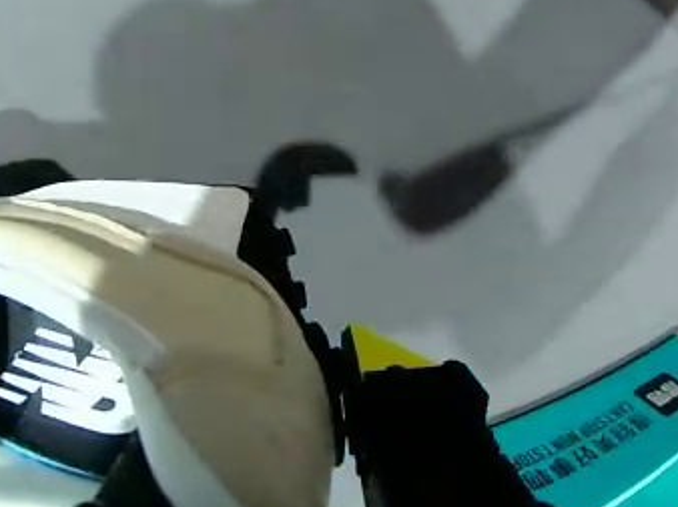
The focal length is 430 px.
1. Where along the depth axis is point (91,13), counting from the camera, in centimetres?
20.4
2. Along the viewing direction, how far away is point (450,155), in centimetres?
27.5
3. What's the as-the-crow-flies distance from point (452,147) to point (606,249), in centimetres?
18.8
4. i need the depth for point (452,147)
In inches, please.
10.8
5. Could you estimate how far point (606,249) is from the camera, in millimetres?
328
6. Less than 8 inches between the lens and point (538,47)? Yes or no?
no
